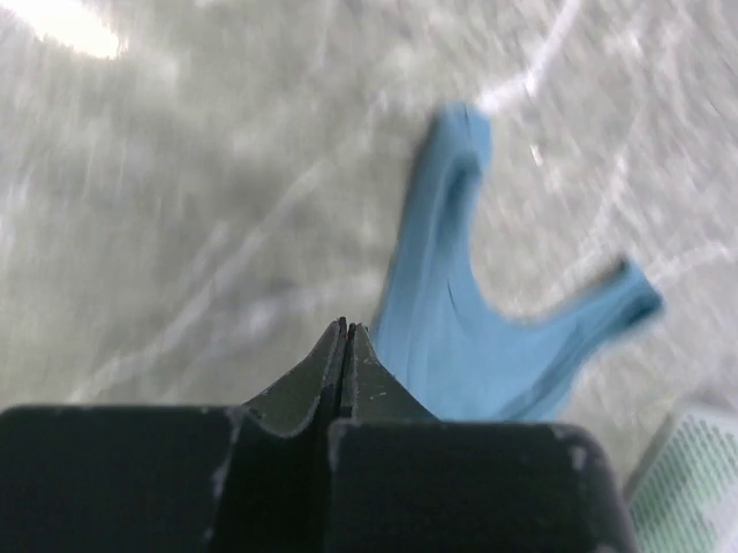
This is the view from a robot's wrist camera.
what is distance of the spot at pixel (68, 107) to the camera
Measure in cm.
15.1 cm.
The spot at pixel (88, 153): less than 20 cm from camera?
Yes.
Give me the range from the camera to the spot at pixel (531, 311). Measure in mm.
317 mm.
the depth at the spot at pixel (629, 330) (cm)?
38.5 cm.
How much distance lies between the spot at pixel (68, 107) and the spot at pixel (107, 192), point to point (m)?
0.030 m.
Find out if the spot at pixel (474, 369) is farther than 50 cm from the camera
No.
